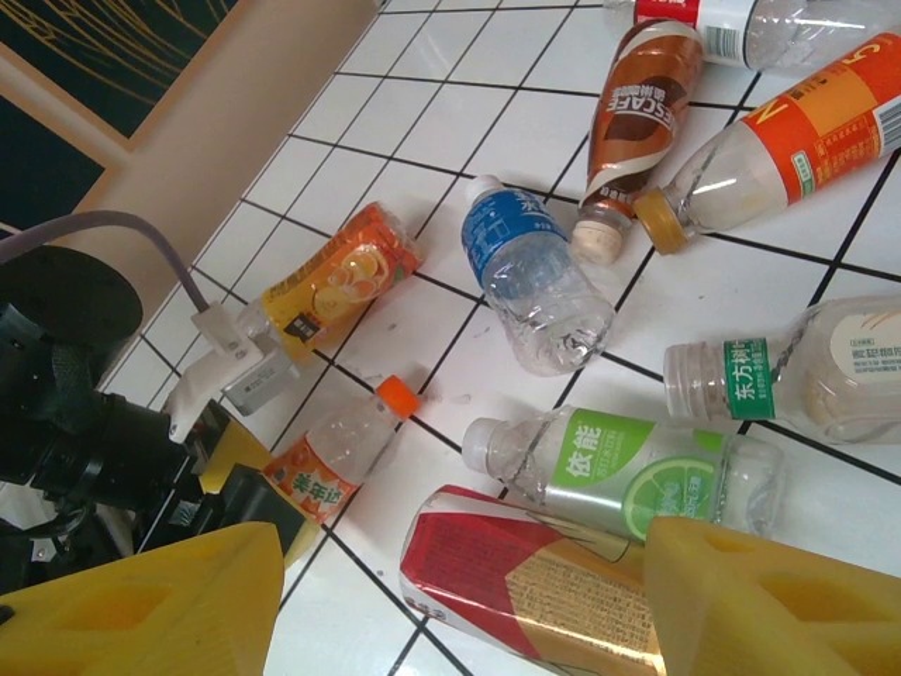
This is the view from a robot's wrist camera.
In a left-right flipped copy of this image, is the gripper to the right or left of the green-label bottle at (634, 472)? Answer: Right
If you index the photo as a matrix with rows counted from the top, does the red-and-gold bottle at (549, 578) sit in a later row than the green-label bottle at (634, 472)? Answer: Yes
If you covered the half of the photo that doesn't show the green-label bottle at (634, 472), which half would stay visible, left or right? Answer: Right
Working up from the photo's lower edge, would the red-and-gold bottle at (549, 578) be met sooner than the green-label bottle at (634, 472)? Answer: Yes
